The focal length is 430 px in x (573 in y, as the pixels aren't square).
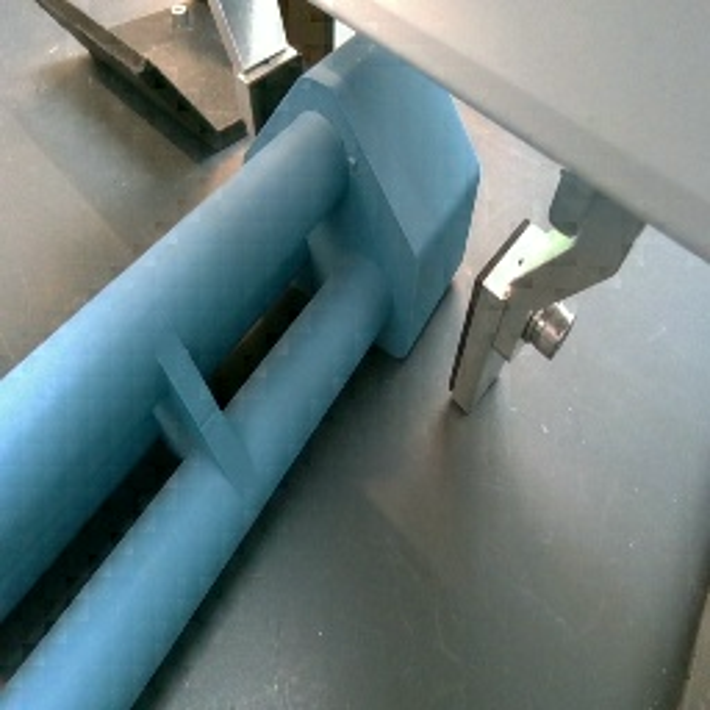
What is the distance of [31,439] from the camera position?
2.59 inches

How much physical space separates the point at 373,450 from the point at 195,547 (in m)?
0.05

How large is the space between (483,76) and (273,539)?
0.286ft

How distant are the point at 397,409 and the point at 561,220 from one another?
0.06 m

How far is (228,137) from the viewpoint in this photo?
199 mm

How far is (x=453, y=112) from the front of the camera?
127 millimetres

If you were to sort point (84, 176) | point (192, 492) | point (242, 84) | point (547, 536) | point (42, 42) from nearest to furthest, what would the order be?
point (192, 492)
point (547, 536)
point (242, 84)
point (84, 176)
point (42, 42)

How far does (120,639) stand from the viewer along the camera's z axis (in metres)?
0.08

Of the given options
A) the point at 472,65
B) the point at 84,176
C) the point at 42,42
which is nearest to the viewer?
the point at 472,65

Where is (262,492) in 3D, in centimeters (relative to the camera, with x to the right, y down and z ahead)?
(-1.9, 2.3, 9.7)

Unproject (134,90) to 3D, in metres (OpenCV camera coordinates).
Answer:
(-0.112, -0.105, 0.226)

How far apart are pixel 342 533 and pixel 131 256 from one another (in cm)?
11.2

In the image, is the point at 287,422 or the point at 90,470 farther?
the point at 287,422

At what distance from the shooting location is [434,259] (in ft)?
0.40

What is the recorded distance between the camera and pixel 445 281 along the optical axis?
0.14 meters

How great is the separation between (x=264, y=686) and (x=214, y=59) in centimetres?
23.0

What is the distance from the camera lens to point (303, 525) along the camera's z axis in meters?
0.11

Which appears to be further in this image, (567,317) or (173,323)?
(567,317)

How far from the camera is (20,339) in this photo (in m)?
0.14

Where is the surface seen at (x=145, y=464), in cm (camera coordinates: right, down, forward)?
(-5.4, 2.2, 11.6)

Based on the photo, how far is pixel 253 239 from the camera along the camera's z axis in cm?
9.2

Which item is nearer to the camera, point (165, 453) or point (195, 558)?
point (195, 558)
